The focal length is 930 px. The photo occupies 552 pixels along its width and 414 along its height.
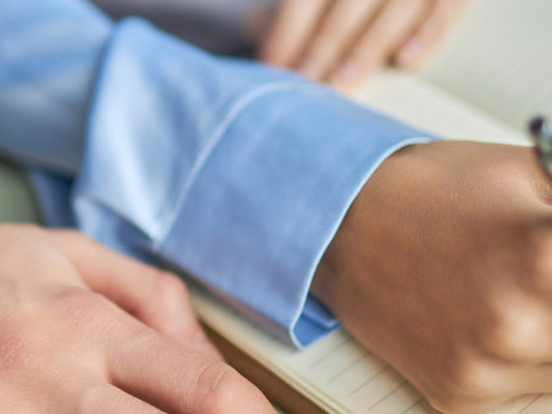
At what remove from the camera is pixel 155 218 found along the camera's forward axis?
501 mm

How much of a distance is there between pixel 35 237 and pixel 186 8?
0.44 meters

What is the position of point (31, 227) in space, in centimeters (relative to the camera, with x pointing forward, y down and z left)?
(47, 1, 13)

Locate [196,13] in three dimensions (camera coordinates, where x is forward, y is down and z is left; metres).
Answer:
(0.86, -0.18, 0.07)

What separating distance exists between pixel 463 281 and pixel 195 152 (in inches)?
6.5

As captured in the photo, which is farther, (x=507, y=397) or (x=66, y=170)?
(x=66, y=170)

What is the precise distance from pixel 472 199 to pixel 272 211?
4.0 inches

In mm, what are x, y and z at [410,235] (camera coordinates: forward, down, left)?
(436, 12, -59)

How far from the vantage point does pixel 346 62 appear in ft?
2.07

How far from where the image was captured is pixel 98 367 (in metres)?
0.41

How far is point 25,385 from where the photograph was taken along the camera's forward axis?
39 centimetres

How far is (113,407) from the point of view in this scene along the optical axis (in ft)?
1.28

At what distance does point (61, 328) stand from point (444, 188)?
184mm

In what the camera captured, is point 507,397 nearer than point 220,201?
Yes

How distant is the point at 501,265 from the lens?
0.40m

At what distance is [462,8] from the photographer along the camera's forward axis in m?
0.70

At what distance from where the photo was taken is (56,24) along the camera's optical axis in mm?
578

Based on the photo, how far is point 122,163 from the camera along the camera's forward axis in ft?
1.68

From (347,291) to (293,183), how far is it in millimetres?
60

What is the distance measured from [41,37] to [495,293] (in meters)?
0.33

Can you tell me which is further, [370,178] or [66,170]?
[66,170]
